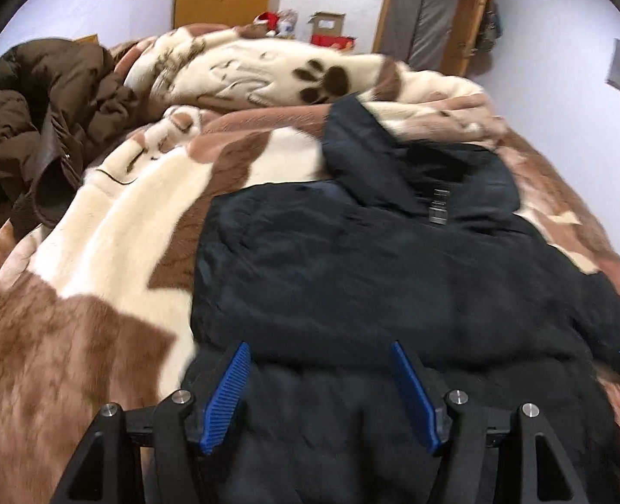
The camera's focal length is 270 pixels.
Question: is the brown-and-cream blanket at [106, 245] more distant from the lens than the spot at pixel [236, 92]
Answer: no

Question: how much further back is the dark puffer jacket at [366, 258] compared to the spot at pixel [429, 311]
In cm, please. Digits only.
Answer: 2.8

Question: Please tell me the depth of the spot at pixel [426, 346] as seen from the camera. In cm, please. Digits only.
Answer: 17.2

